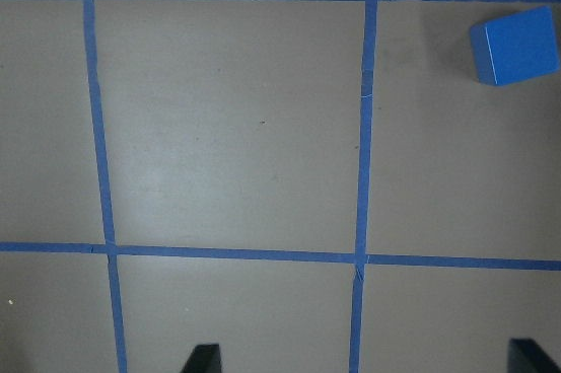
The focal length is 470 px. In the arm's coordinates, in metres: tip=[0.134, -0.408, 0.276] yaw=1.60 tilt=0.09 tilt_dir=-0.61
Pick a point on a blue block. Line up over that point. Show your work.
Blue block: pixel (514, 46)
Going straight down, the gripper lands at: (356, 189)
Error right in the picture ≈ 0.120 m
Error up in the picture ≈ 0.120 m
Picture right, in the arm's axes = (cos(yaw), sin(yaw)) = (cos(1.60), sin(1.60)) = (-0.029, 1.000)
Picture up, in the arm's axes = (-sin(yaw), cos(yaw)) = (-1.000, -0.029)
Move = error right × picture right + error up × picture up = 0.120 × (-0.029, 1.000) + 0.120 × (-1.000, -0.029) = (-0.123, 0.117) m
Target = tip + move = (0.134, -0.408) + (-0.123, 0.117) = (0.011, -0.291) m
Distance to move = √((-0.123)² + 0.117²) = 0.170 m
Lined up to begin with (within 0.02 m)? 0.170 ≥ 0.02, so no
